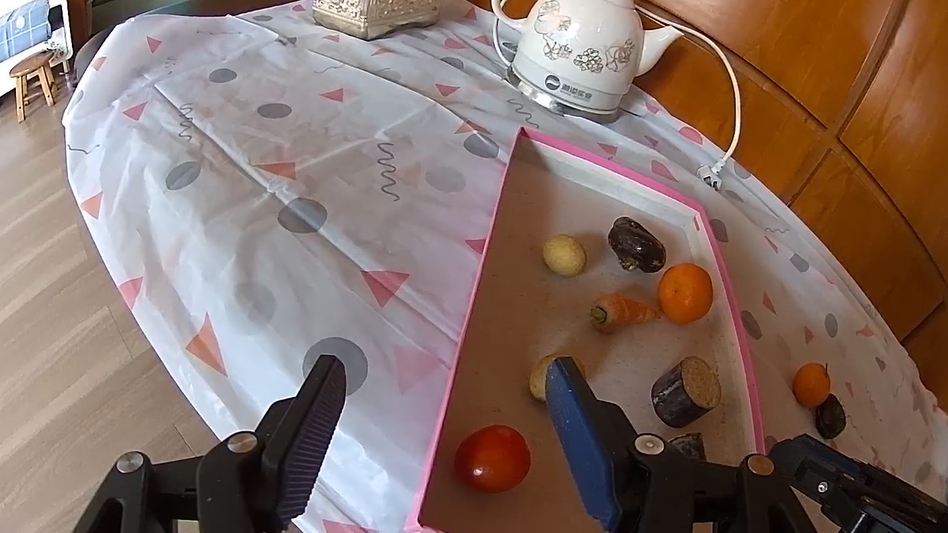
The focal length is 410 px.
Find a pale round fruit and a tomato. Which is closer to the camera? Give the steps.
Pale round fruit: at (563, 252), depth ~ 23.6 cm
Tomato: at (493, 458), depth ~ 14.0 cm
Comparison: 14.0 < 23.6
Closer to the camera: tomato
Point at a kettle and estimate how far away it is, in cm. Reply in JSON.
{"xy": [584, 44], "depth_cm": 37.6}
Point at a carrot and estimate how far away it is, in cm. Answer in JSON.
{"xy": [610, 313], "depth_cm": 21.3}
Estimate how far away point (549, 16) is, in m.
0.385
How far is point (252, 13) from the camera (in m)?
0.492
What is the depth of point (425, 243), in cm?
24.5
